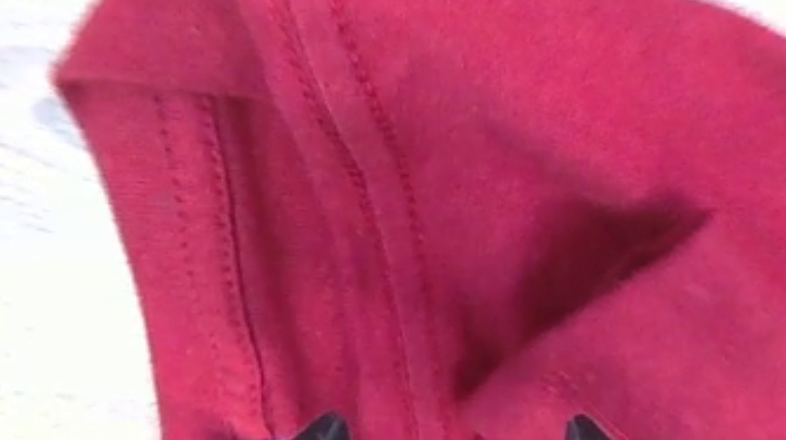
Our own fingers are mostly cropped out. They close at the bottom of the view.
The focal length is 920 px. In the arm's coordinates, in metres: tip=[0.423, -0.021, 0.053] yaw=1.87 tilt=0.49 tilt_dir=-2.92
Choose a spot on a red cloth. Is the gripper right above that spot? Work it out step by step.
Red cloth: at (455, 196)
Where the gripper would land: (451, 371)
Offset right in the picture: about 0.001 m
Offset up in the picture: about 0.034 m
Picture right, in the arm's axes = (cos(yaw), sin(yaw)) = (cos(1.87), sin(1.87)) = (-0.295, 0.956)
Picture up, in the arm's axes = (-sin(yaw), cos(yaw)) = (-0.956, -0.295)
Move = offset right * picture right + offset up * picture up = 0.001 * (-0.295, 0.956) + 0.034 * (-0.956, -0.295) = (-0.033, -0.009) m
Target = tip + move = (0.423, -0.021) + (-0.033, -0.009) = (0.390, -0.030) m
Distance to move = sqrt((-0.033)^2 + (-0.009)^2) = 0.034 m
Lined up (within 0.02 m)? 0.034 >= 0.02, so no
